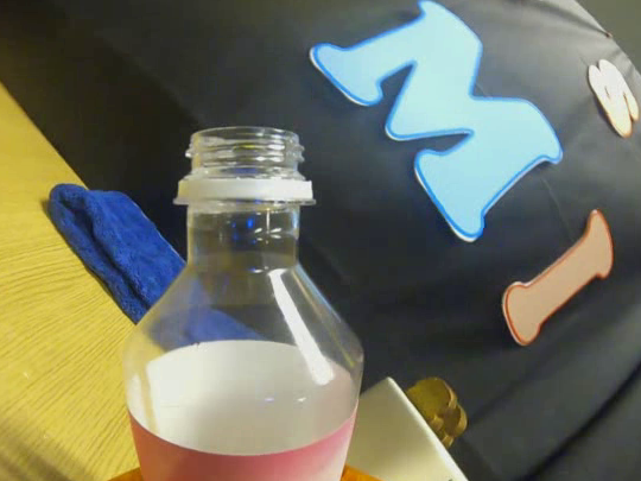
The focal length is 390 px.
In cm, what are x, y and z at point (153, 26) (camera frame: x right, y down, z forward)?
(-19.6, -34.6, 39.7)

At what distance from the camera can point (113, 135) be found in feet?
1.37

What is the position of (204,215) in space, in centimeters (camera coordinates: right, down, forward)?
(-2.4, -0.6, 7.8)

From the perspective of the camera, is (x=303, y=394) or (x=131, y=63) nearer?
(x=303, y=394)

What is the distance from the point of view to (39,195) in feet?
1.08

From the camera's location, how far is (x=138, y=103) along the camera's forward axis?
414 millimetres

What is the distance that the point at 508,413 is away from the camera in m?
0.59

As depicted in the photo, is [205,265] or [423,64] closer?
[205,265]

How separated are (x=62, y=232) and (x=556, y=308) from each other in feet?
2.53

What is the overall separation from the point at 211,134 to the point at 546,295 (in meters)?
0.68

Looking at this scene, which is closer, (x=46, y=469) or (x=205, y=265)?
(x=205, y=265)

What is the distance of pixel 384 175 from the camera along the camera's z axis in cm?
48.8

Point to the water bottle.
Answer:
(242, 391)

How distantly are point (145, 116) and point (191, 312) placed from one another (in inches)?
17.38

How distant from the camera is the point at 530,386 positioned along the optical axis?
23.38 inches

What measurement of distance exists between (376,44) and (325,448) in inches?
21.26

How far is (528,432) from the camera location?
58.9cm

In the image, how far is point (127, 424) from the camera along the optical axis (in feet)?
0.67
